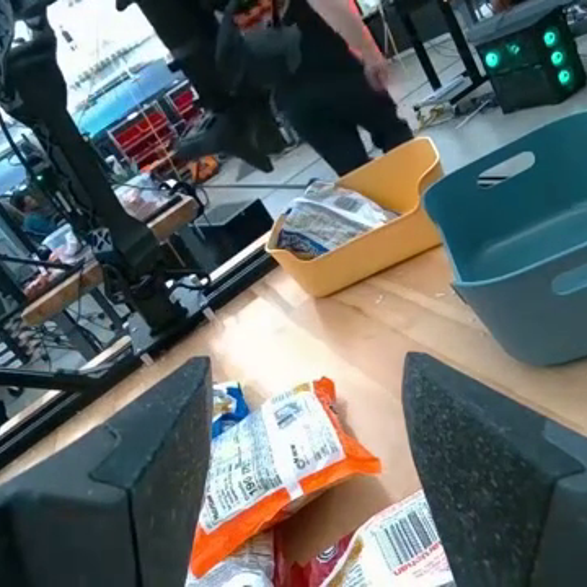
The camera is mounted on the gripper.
What is the lateral distance, with direction, from the gripper tips to the teal bin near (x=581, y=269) in millimetres?
right: 168 mm
How far back from the lens is the teal bin in millimetres?
289 mm
